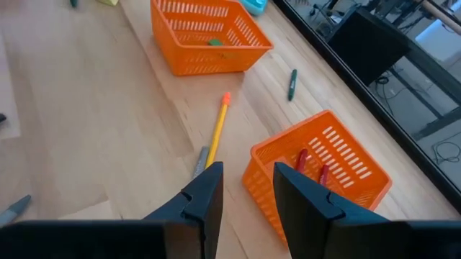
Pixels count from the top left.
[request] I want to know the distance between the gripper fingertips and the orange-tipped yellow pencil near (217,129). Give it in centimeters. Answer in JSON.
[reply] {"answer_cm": 17.1}
